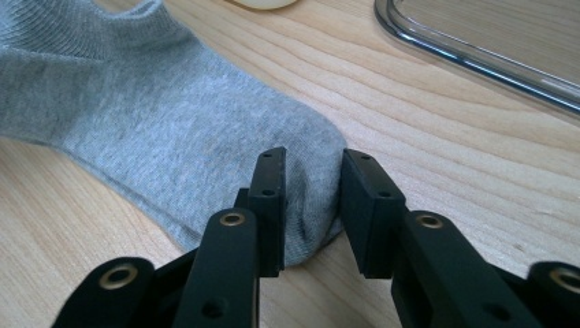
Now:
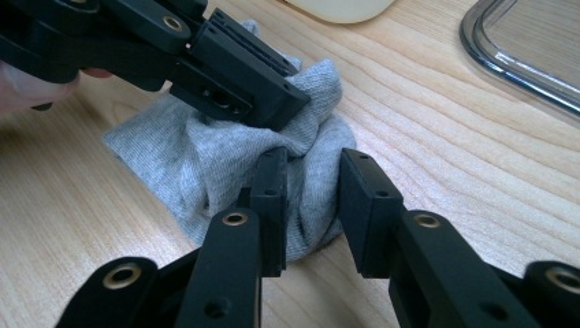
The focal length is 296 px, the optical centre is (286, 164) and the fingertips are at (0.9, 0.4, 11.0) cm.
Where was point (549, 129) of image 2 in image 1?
[451, 85]
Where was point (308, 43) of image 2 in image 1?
[238, 30]
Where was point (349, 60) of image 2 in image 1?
[275, 43]
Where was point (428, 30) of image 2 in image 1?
[348, 8]
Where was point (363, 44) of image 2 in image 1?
[288, 26]
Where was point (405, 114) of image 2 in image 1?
[325, 85]
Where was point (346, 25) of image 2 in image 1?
[272, 10]
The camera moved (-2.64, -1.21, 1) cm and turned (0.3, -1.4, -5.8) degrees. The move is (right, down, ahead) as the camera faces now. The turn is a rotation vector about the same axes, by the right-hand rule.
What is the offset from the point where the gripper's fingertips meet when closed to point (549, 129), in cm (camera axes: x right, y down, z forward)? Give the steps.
In image 1: (451, 85)
Lens distortion: small
With the camera's turn undone = (451, 85) rotated by (-0.3, 1.4, 5.8) degrees = (468, 103)
Disparity in x = 468 - 549 = -81 px
Pixels from centre = 468 - 286 = 182 px
Depth = (focal length * move right - pixels from centre * move ahead) / disparity = (296 * (-2.64) - 182 * 1) / (-81) = (-781.44 - 182) / (-81) = -963.44 / (-81) = 11.9 cm
Right of the camera = (x - centre x) * depth / focal length = (549 - 286) * 11.9 / 296 = 10.6 cm
Down from the camera = (y - centre y) * depth / focal length = (129 - 164) * 11.9 / 296 = -1.4 cm
Offset = (right, down, depth) - fingertips = (10.6, -1.4, 11.9) - (0.9, 0.4, 11.0) = (9.7, -1.8, 0.9) cm
Between the fingers? no
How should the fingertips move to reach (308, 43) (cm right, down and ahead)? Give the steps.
In image 1: (238, 30)
Lens distortion: small
With the camera's turn undone = (238, 30) rotated by (-0.3, 1.4, 5.8) degrees = (259, 28)
Disparity in x = 259 - 308 = -49 px
Pixels from centre = 259 - 286 = -27 px
Depth = (focal length * move right - pixels from centre * move ahead) / disparity = (296 * (-2.64) - (-27) * 1) / (-49) = (-781.44 - (-27)) / (-49) = -754.44 / (-49) = 15.4 cm
Right of the camera = (x - centre x) * depth / focal length = (308 - 286) * 15.4 / 296 = 1.1 cm
Down from the camera = (y - centre y) * depth / focal length = (43 - 164) * 15.4 / 296 = -6.3 cm
Offset = (right, down, depth) - fingertips = (1.1, -6.3, 15.4) - (0.9, 0.4, 11.0) = (0.2, -6.7, 4.4) cm
Between the fingers? no
